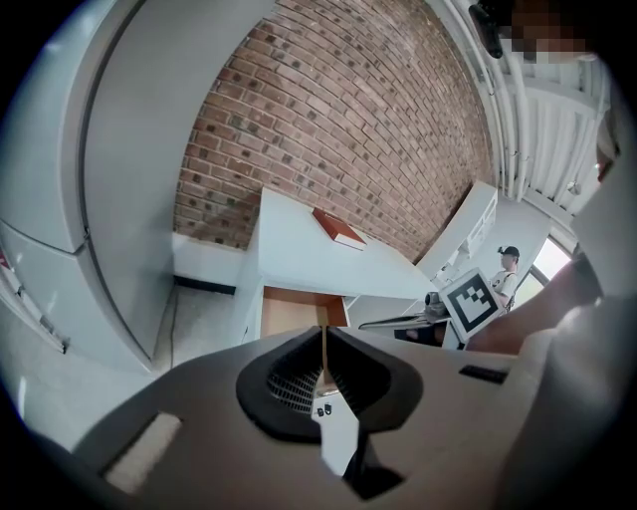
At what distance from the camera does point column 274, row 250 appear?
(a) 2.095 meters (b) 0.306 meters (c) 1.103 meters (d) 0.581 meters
b
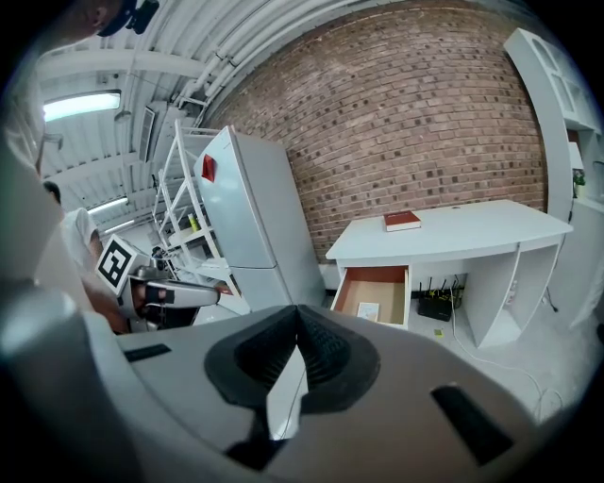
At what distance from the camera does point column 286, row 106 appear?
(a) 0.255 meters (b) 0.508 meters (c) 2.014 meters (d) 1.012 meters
d
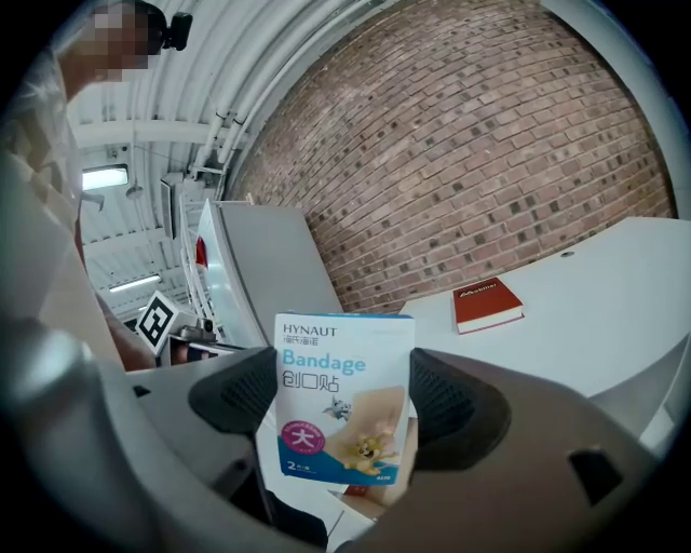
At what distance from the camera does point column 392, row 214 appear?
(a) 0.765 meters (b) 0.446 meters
a
